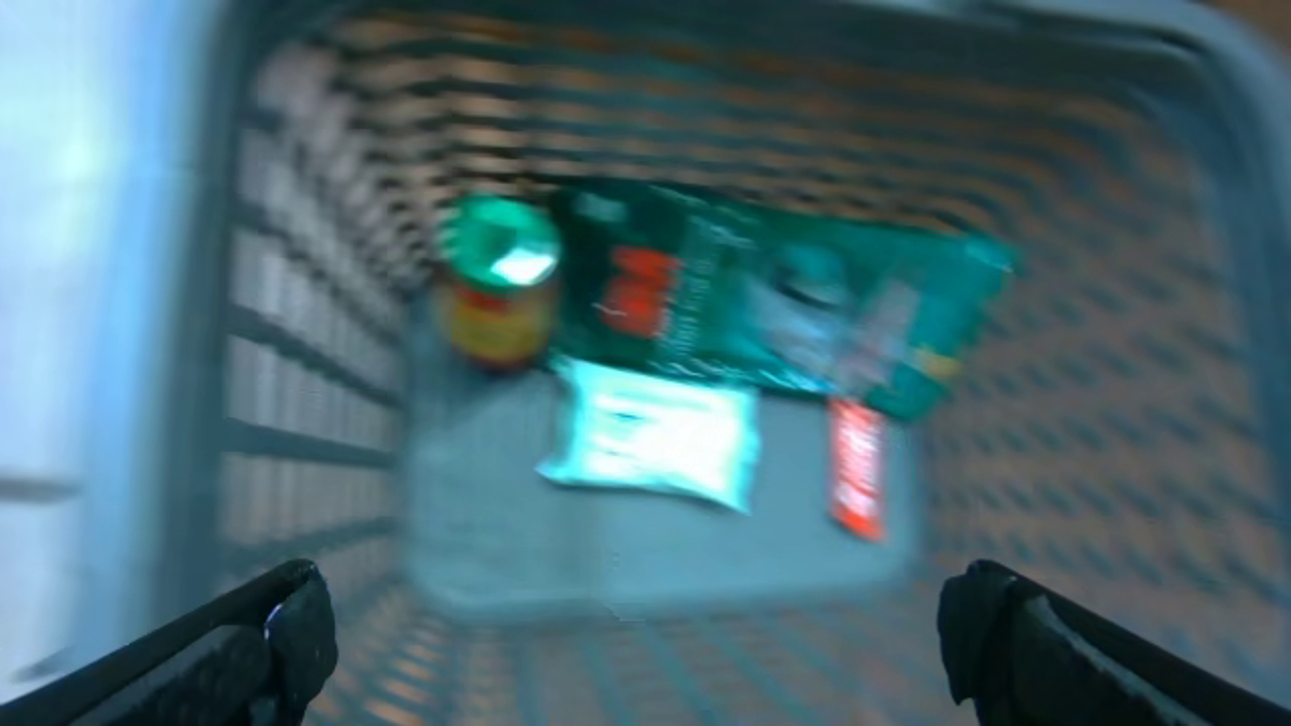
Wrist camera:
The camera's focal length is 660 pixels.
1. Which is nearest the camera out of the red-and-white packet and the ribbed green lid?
the ribbed green lid
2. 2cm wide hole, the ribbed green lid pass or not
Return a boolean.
false
